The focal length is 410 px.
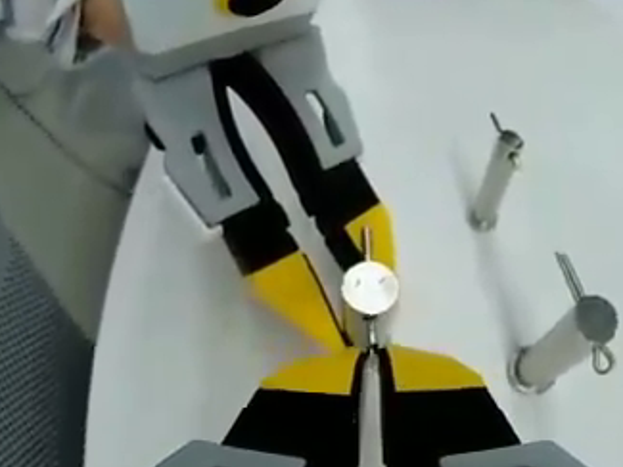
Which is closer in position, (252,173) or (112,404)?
(252,173)

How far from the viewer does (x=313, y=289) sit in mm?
151

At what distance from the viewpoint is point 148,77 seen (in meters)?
0.134

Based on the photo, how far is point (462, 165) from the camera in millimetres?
248

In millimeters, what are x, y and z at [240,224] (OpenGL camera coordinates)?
(-25, 3, -145)

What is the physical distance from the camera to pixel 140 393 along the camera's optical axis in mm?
177

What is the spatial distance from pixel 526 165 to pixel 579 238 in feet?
0.213

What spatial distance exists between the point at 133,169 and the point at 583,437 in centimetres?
32.4

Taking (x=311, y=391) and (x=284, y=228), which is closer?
(x=311, y=391)

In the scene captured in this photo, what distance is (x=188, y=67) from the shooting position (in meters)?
0.139

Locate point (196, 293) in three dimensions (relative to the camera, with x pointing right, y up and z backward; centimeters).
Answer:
(-6.1, -3.3, -20.9)

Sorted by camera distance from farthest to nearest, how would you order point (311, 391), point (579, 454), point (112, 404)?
point (112, 404) > point (579, 454) > point (311, 391)

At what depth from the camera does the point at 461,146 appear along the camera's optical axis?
0.846 feet

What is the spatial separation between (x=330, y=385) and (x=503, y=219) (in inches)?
6.78

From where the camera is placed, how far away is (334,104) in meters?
0.162

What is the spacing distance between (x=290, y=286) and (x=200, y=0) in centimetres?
10.1

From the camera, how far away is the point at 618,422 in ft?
0.465

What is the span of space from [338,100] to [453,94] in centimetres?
17.2

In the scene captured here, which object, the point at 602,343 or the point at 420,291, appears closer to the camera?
the point at 602,343

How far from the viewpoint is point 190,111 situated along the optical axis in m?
0.142

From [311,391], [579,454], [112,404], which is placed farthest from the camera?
[112,404]

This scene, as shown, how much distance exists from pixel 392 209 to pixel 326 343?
0.105 metres

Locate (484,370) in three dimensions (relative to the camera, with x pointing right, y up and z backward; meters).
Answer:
(0.078, -0.067, -0.172)
